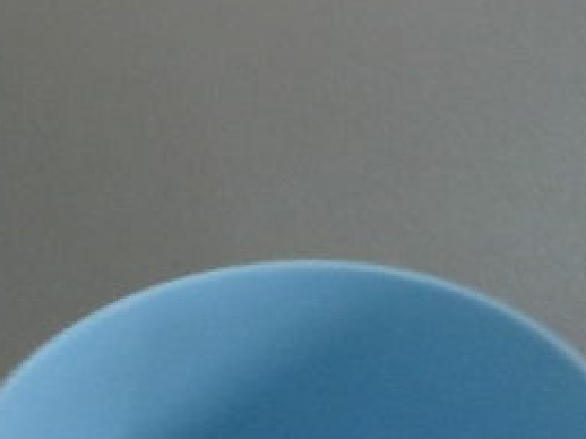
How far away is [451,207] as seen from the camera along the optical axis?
1.088 feet

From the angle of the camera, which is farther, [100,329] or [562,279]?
[562,279]

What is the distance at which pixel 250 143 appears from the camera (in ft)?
1.07

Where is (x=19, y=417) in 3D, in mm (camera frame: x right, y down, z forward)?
(-33, 24, 129)

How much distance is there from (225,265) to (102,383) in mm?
154

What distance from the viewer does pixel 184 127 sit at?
1.061ft

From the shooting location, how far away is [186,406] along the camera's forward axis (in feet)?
0.49

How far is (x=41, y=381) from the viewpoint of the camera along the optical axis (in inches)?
5.17

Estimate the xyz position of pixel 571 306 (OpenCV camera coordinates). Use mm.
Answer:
(81, 25, 318)

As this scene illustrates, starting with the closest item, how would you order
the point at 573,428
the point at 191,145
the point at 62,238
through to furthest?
the point at 573,428 → the point at 62,238 → the point at 191,145

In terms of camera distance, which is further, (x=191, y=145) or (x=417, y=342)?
(x=191, y=145)

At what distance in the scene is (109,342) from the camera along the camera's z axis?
138 mm

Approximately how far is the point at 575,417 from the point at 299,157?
7.89 inches

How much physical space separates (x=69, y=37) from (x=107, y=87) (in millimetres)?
25

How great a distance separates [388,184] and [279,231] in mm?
44

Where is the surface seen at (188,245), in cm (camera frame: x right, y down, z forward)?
(-2.9, 0.7, 29.3)

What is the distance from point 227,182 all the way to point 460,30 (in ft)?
0.43

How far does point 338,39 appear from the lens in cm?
37.2

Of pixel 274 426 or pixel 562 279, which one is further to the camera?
pixel 562 279

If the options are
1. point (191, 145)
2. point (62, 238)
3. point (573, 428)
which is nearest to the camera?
point (573, 428)

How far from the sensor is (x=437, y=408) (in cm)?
14.9

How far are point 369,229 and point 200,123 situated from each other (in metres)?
0.06

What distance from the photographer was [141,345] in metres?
0.14
